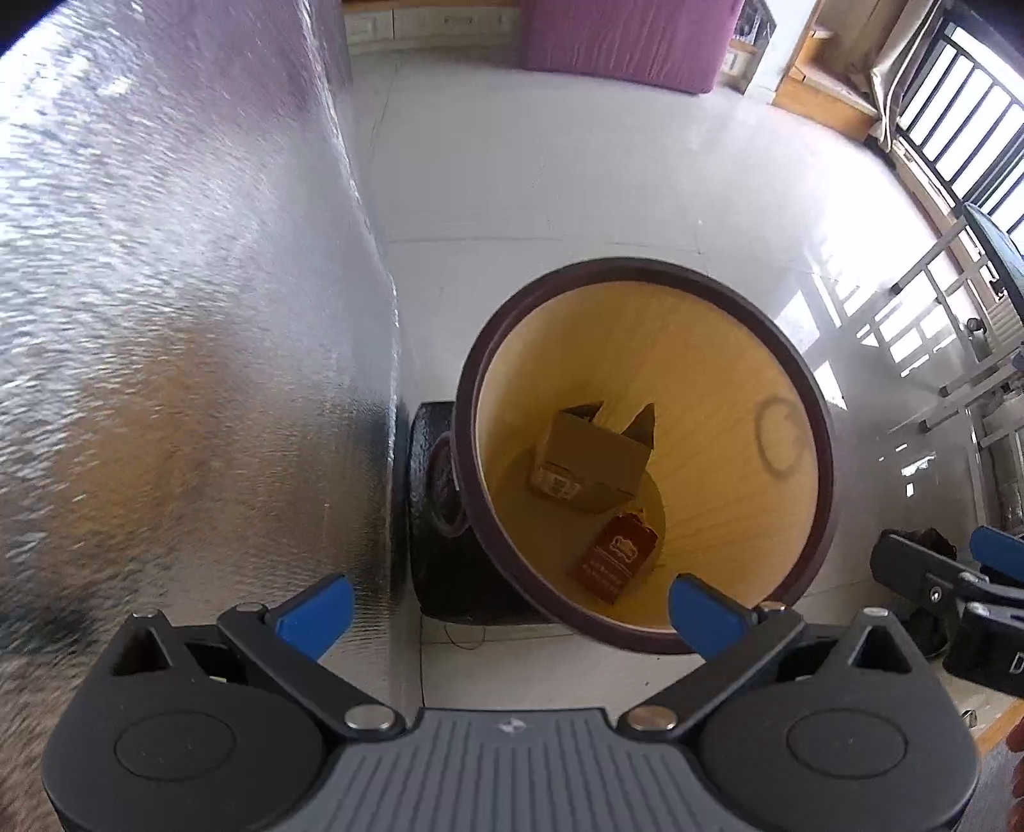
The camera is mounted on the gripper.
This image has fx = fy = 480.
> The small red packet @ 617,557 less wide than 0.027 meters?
No
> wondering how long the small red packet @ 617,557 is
The longest visible dimension of the small red packet @ 617,557 is 0.086 meters.
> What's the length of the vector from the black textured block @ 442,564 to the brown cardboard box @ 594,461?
Going straight from the black textured block @ 442,564 to the brown cardboard box @ 594,461 covers 0.194 meters.
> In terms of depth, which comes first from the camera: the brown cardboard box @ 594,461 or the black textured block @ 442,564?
In this photo, of the brown cardboard box @ 594,461 and the black textured block @ 442,564, the one closer to the camera is the brown cardboard box.
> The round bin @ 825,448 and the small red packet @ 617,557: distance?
Measured in 3D, the distance from the round bin @ 825,448 to the small red packet @ 617,557 is 0.225 meters.
